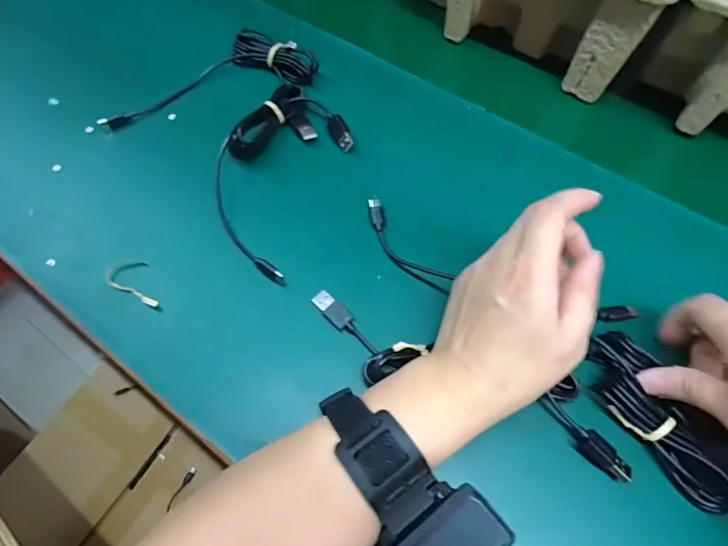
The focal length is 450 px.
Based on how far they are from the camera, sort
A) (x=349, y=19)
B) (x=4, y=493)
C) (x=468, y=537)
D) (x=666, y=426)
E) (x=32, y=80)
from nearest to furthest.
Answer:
1. (x=468, y=537)
2. (x=666, y=426)
3. (x=32, y=80)
4. (x=349, y=19)
5. (x=4, y=493)

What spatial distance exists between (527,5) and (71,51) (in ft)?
1.564

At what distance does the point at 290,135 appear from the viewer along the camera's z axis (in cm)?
38.4

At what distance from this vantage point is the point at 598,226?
15.16 inches

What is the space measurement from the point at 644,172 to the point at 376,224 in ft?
0.955

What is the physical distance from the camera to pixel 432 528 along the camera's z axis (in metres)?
0.217

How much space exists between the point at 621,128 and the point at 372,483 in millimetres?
417

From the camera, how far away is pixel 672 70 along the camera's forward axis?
0.402 m

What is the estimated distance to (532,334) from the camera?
0.229 meters

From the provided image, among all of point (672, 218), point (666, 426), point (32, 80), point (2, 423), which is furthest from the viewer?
point (2, 423)

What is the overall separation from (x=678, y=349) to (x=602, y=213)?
0.123m

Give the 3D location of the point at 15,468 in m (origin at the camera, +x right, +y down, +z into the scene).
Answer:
(-0.559, 0.313, 0.680)

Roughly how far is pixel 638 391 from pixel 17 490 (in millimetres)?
822

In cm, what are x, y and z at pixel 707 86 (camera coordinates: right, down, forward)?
(26.3, -14.4, 36.8)

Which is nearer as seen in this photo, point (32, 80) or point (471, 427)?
point (471, 427)

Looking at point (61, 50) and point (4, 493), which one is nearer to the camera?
point (61, 50)

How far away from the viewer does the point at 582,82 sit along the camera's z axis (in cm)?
41.3

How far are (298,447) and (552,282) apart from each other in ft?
0.509

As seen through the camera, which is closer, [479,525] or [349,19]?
[479,525]

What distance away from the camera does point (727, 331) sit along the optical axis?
0.253 m

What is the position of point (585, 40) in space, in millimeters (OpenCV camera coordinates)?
(181, -192, 387)

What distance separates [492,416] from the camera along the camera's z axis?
234 mm

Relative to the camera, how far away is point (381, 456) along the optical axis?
219 mm
